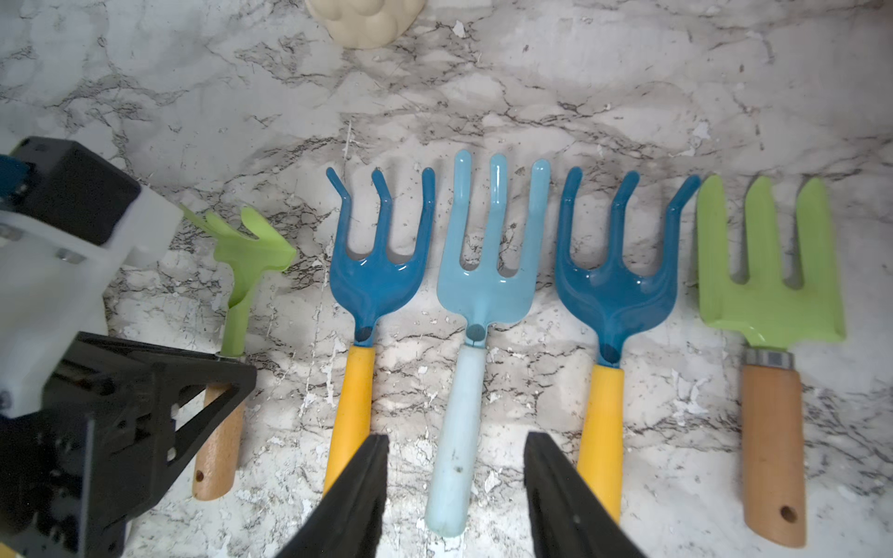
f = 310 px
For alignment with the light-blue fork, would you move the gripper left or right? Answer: right
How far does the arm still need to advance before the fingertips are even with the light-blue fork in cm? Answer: 11.3 cm
